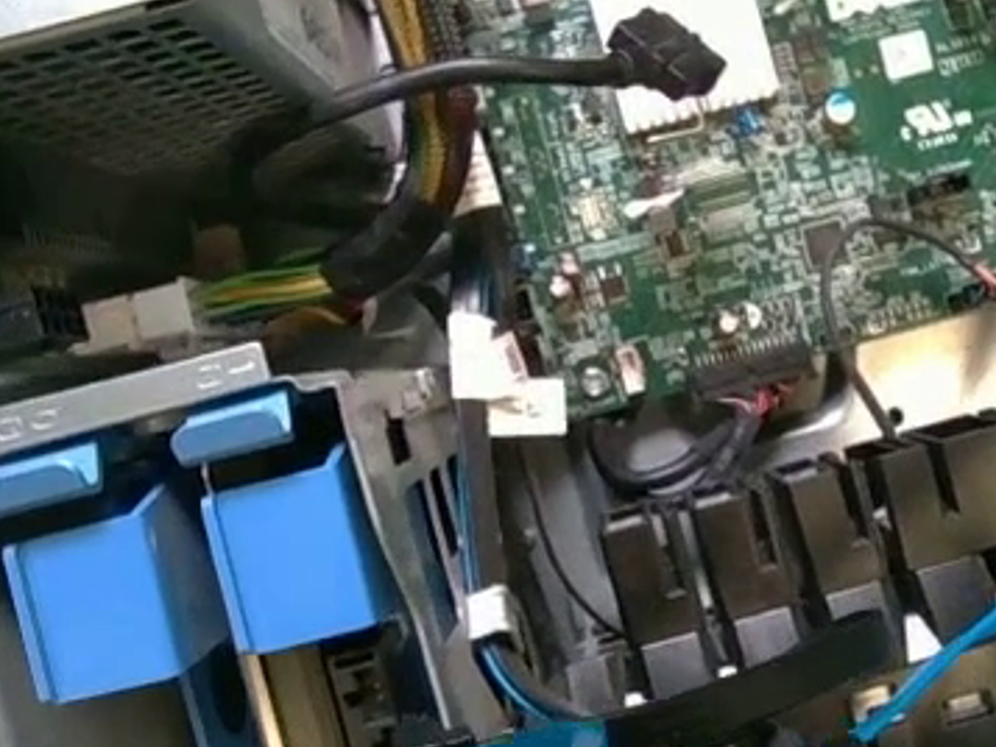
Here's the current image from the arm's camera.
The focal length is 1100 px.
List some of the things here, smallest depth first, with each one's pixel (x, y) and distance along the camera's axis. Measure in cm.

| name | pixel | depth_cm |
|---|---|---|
| blue plastic drive bracket | [202, 439] | 16.6 |
| blue plastic drive bracket | [129, 600] | 17.2 |
| blue plastic drive bracket | [299, 561] | 17.2 |
| black power connector cable | [648, 48] | 24.8 |

